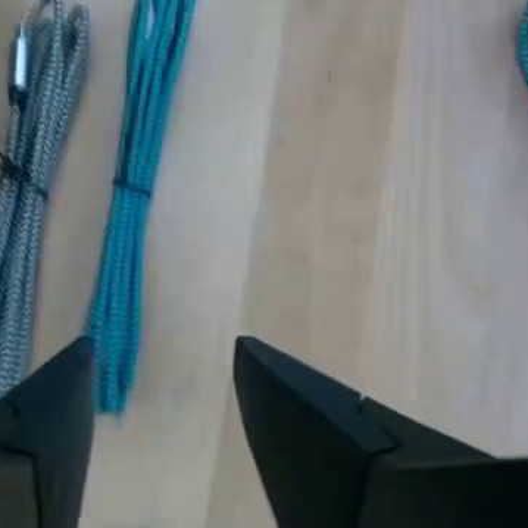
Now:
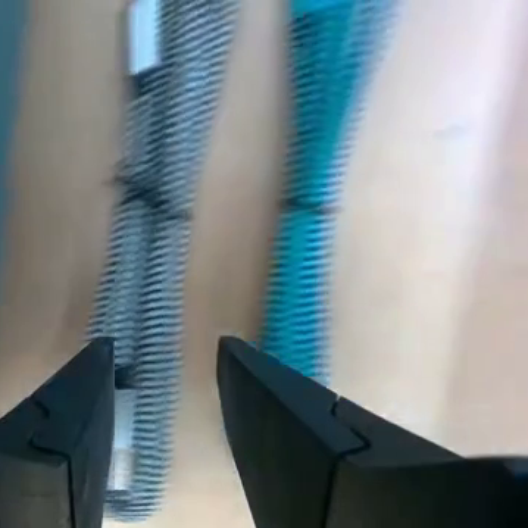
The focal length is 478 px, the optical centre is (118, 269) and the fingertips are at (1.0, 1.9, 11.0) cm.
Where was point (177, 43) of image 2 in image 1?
[45, 68]
